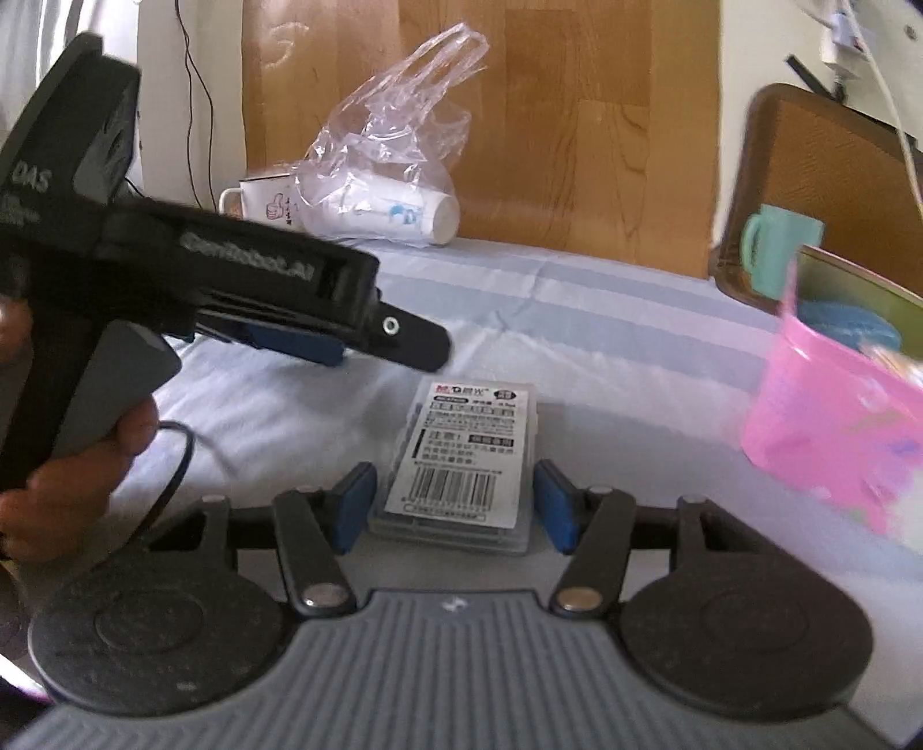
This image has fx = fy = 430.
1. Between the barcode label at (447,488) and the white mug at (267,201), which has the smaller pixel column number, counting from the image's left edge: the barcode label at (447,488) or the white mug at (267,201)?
the white mug
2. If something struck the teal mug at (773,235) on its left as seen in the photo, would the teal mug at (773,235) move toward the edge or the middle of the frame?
the edge
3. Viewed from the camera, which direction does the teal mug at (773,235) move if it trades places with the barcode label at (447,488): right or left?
left
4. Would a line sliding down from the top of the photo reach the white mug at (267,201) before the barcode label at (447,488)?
yes
